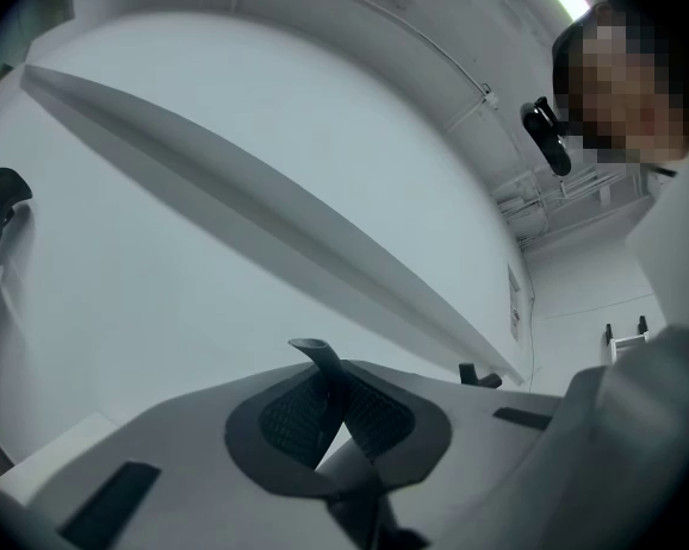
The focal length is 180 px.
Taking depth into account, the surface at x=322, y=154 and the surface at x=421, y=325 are 69.0 centimetres apart.
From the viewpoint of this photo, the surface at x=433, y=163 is 75.5 centimetres away.
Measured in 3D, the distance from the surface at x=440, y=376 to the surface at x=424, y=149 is 108.1 centimetres.
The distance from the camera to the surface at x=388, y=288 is 61.7 centimetres.
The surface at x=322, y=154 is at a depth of 40.5 centimetres.
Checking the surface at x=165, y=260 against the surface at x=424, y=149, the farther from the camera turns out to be the surface at x=424, y=149.
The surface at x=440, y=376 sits 70.2 centimetres from the camera.
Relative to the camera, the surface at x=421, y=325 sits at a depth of 69.0 centimetres.
